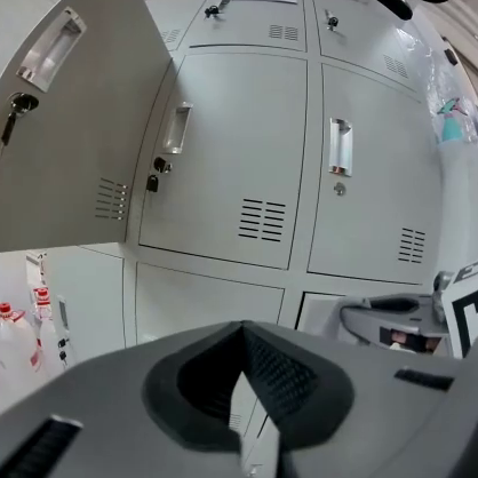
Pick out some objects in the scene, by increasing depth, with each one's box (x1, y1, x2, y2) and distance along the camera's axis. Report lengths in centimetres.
1. gray metal locker: [140, 54, 306, 269], 26.1 cm
2. gray metal locker: [136, 263, 284, 436], 27.6 cm

